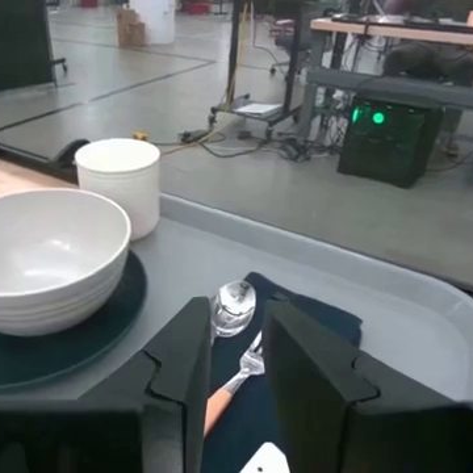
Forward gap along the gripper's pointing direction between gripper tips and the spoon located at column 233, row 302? Looks like 8.8in.
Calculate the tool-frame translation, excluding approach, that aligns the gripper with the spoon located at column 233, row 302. Move the gripper 0.8in to the right and 4.8in down.
